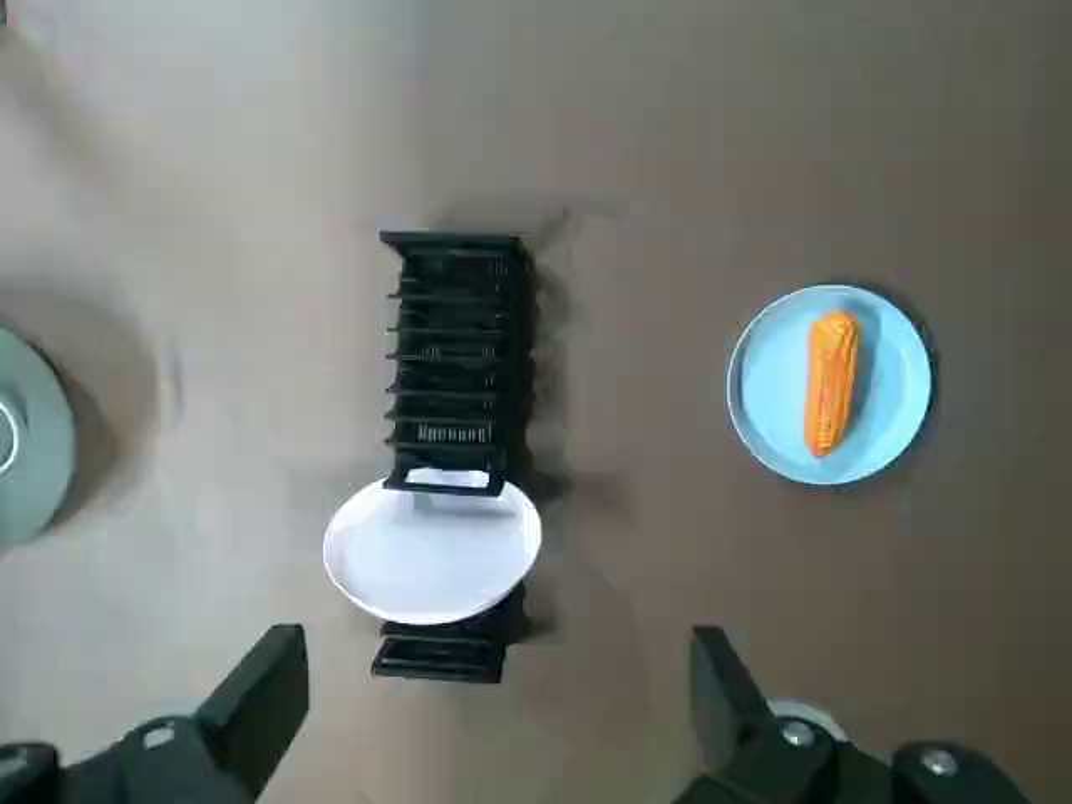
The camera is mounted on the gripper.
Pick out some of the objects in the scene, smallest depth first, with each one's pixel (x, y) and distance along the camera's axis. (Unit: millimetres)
white plate: [419, 558]; 567 mm
orange corn cob: [834, 337]; 567 mm
black dish rack: [461, 391]; 594 mm
light blue plate: [766, 374]; 615 mm
green round lid: [34, 486]; 623 mm

